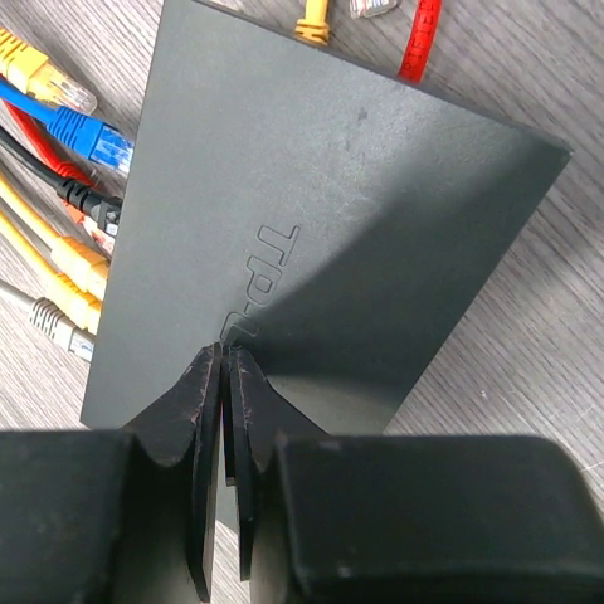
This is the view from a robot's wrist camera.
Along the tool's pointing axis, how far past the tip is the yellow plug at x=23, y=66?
I'd say 9.1 cm.
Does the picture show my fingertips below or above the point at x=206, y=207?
In the picture, the fingertips are below the point at x=206, y=207.
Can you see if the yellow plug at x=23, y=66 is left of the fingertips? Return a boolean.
true
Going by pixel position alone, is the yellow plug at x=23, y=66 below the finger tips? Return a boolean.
False.
